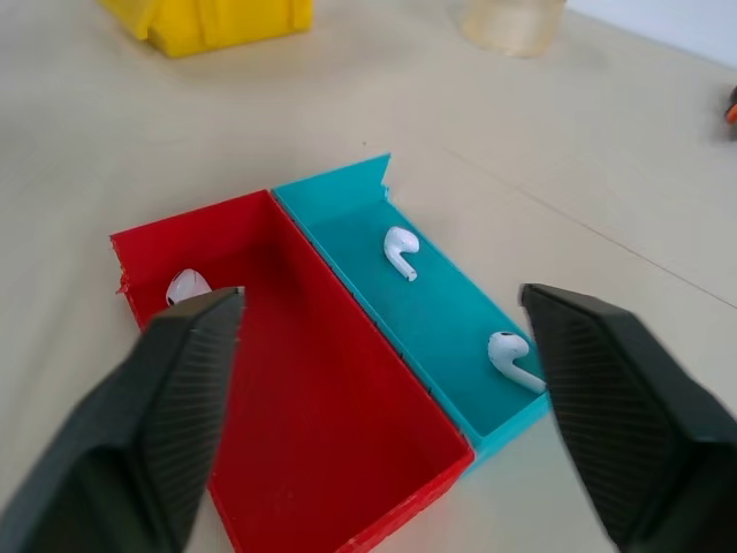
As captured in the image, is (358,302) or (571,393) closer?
(571,393)

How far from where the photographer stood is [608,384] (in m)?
0.07

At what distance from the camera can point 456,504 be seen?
0.18 m

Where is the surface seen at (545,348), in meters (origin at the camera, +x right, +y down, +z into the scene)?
(0.037, 0.015, 0.091)

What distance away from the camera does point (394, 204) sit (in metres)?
0.32

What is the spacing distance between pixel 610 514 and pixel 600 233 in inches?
11.72

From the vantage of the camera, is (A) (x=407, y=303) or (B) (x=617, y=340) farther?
(A) (x=407, y=303)

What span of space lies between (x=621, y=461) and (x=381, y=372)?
13.8 cm

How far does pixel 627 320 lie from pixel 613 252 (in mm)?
273

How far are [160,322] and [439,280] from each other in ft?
0.68

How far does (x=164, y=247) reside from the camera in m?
0.23

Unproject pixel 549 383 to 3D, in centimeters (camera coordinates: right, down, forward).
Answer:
(3.8, 2.1, 9.0)

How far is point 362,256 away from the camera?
0.27m

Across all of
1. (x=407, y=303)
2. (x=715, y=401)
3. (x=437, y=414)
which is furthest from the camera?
(x=407, y=303)

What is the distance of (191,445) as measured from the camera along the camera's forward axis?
70 mm

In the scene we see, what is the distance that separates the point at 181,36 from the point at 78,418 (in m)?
0.41

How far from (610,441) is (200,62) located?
0.46 meters

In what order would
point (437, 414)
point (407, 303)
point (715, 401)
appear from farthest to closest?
point (407, 303), point (437, 414), point (715, 401)

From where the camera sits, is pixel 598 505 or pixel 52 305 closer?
pixel 598 505

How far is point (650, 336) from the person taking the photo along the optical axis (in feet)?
0.23

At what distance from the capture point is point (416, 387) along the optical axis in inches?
7.15

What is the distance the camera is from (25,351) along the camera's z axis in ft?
0.69

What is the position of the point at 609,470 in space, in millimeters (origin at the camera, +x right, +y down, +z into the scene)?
(38, 30, 69)
